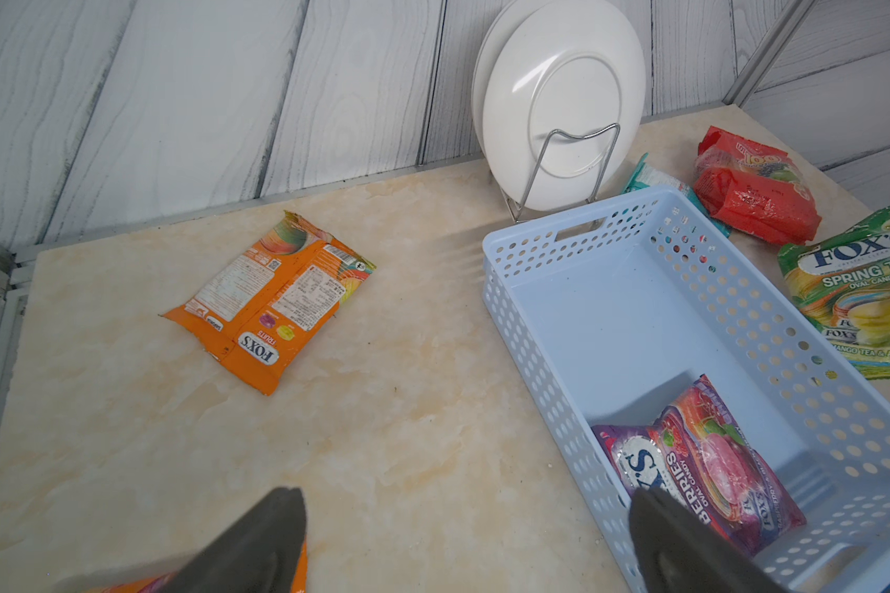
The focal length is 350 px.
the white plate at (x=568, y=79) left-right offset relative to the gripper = 11 cm right
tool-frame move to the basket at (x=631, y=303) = 20 cm right; 10 cm down; 30 cm forward
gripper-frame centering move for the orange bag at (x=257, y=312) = 19 cm left; 8 cm down
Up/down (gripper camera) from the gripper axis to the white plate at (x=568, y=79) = Up
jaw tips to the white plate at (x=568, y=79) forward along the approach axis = 33 cm
